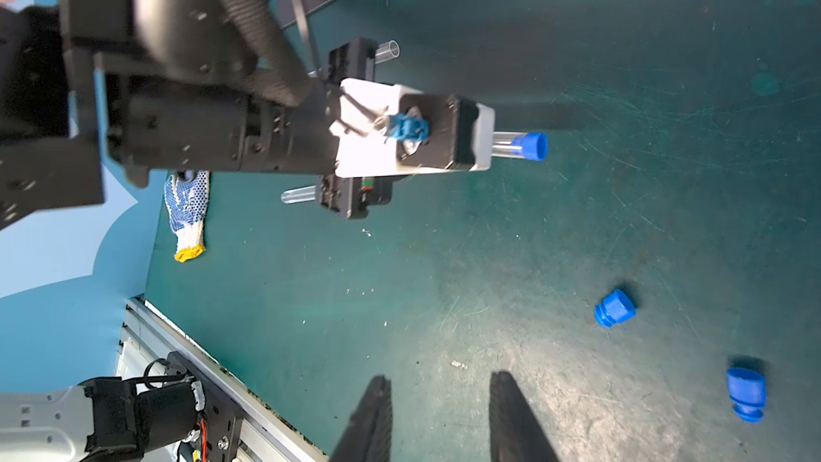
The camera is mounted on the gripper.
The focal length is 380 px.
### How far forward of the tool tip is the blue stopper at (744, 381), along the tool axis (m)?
0.070 m

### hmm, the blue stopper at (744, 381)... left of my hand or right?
right

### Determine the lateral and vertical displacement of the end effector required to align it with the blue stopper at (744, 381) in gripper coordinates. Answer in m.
0.157 m right and 0.082 m down

